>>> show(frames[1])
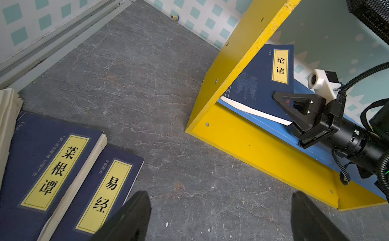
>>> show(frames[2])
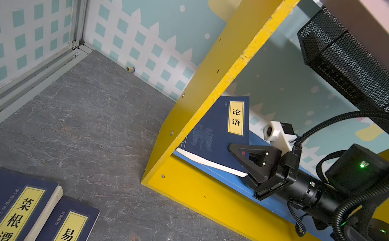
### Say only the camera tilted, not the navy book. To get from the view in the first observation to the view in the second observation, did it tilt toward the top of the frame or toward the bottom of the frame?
toward the top of the frame

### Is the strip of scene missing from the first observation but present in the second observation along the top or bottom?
top

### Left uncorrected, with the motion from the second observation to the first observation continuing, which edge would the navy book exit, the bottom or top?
top

